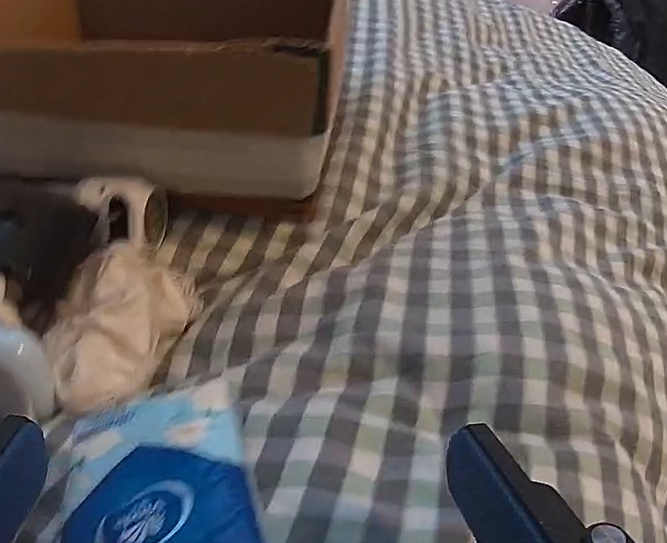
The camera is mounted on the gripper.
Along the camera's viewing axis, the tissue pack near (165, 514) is 10.9 centimeters out.
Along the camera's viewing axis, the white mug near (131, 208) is 24.1 centimeters out.
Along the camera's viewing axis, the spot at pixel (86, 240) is 22.7 centimeters out.
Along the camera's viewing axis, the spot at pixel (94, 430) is 14.1 centimeters out.
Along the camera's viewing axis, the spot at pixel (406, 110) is 39.4 centimeters out.
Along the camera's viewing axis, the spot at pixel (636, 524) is 13.8 centimeters out.
